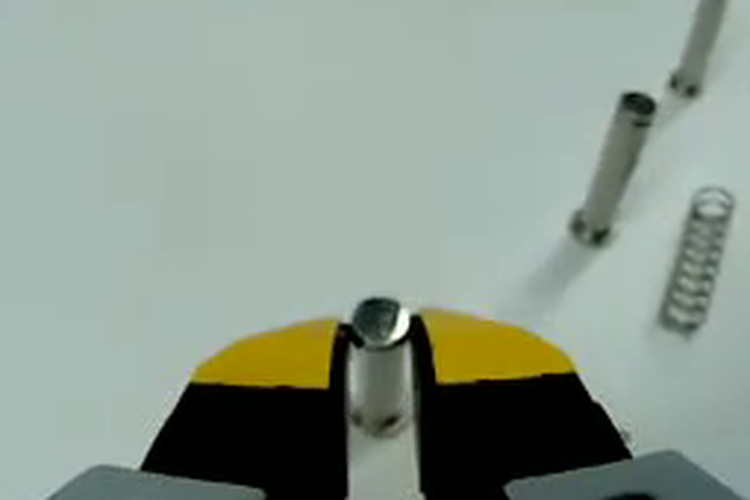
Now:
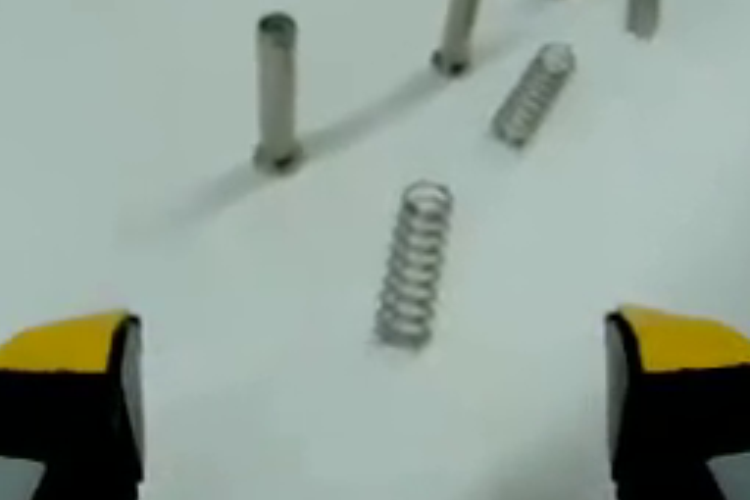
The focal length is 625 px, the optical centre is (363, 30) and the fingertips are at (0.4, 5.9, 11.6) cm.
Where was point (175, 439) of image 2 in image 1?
out of view
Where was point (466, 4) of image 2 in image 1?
[621, 163]
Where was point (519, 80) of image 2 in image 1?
[677, 247]
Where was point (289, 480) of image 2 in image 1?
out of view
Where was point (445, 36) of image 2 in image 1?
[589, 197]
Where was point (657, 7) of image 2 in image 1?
out of view
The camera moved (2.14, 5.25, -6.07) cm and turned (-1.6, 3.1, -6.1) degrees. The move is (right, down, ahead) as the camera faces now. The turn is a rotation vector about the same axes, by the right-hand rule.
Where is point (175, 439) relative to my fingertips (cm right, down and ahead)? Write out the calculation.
Same point in image 1: out of view, so can't triangulate
Depth ≈ 13.0 cm
Right of the camera ≈ -4.8 cm
Down from the camera ≈ 10.5 cm
From the fingertips = (right, down, depth) − fingertips = (-4.8, 10.5, 13.0) − (0.4, 5.9, 11.6) = (-5.2, 4.6, 1.4) cm
Would closing now pinch that exact spot? no
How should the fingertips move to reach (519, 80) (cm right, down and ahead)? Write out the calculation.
Same point in image 1: (677, 247)
Lens distortion: too large to triangulate
Depth ≈ 24.0 cm
Right of the camera = (x − centre x) × depth ÷ focal length = (519 − 363) × 24.0 ÷ 625 = 6.0 cm
Down from the camera = (y − centre y) × depth ÷ focal length = (80 − 30) × 24.0 ÷ 625 = 1.9 cm
From the fingertips = (right, down, depth) − fingertips = (6.0, 1.9, 24.0) − (0.4, 5.9, 11.6) = (5.6, -4.0, 12.4) cm
Would closing now pinch that exact spot? no
